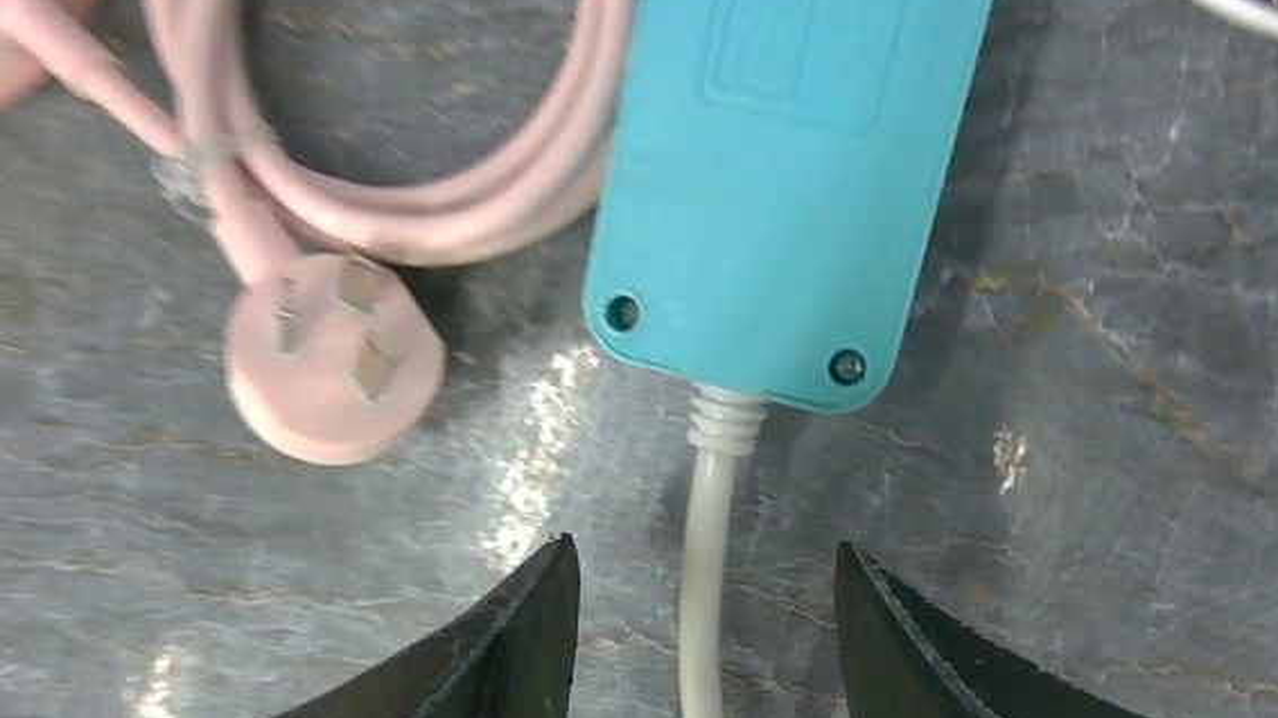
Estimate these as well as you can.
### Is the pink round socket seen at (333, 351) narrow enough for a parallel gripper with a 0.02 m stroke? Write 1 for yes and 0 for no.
0

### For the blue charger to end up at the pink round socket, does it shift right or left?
Left.

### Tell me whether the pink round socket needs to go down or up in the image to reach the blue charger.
Up.

